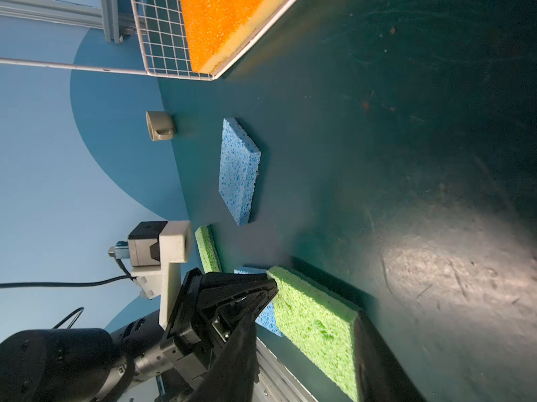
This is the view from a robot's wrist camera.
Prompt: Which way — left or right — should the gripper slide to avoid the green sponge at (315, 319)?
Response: Left.

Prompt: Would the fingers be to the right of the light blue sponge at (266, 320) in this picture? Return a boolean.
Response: True

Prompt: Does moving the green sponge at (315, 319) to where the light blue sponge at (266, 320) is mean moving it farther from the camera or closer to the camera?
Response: Farther.

